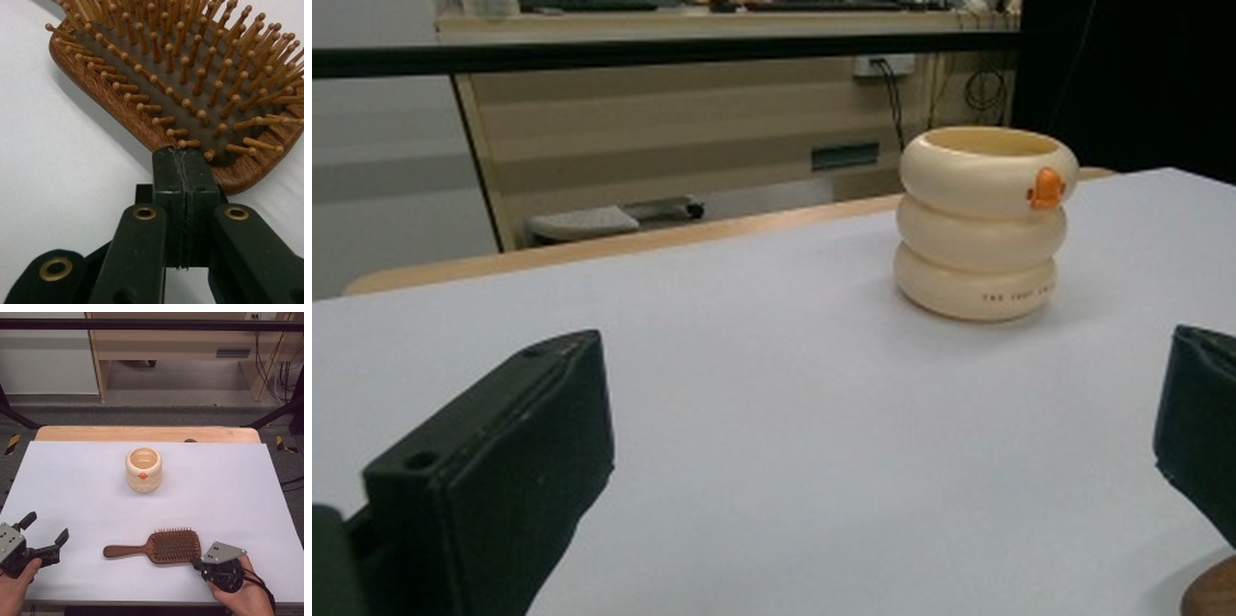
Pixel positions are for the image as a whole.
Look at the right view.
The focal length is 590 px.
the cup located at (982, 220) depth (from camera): 32 cm
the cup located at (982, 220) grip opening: 10 cm
